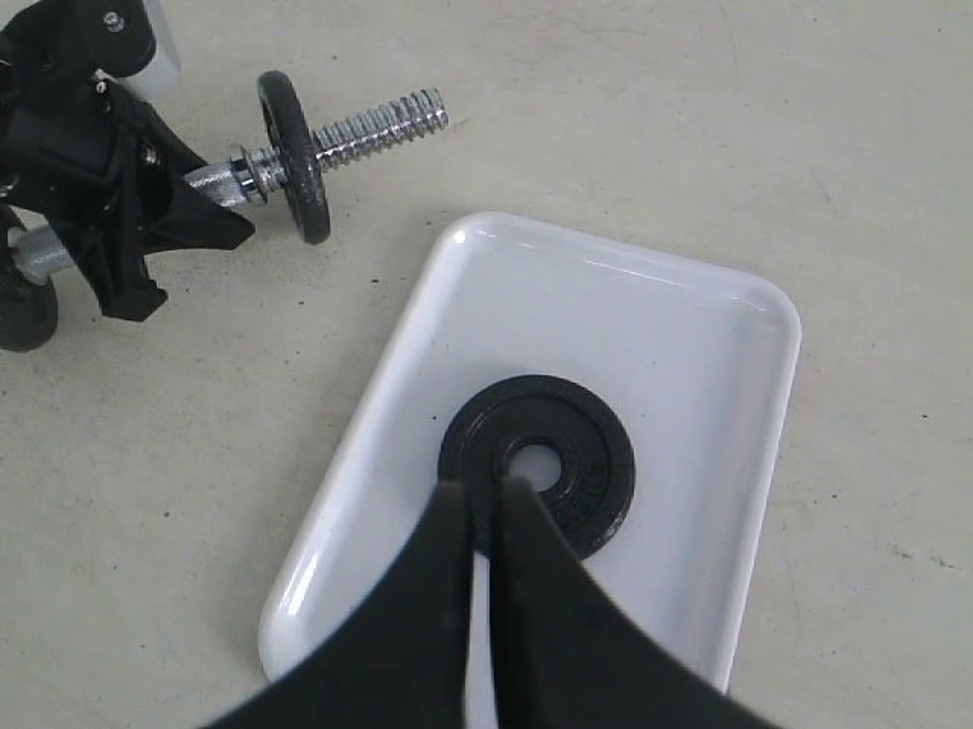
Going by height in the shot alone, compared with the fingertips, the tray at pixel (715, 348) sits higher.
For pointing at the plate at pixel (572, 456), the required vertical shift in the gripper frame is down.
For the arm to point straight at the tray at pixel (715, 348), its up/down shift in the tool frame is 3in down.
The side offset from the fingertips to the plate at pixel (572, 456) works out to 2in to the right.
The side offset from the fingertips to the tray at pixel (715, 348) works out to 5in to the right.
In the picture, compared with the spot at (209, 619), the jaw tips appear higher.
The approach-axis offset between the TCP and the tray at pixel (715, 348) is 10in.
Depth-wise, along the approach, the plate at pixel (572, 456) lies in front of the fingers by 8in.
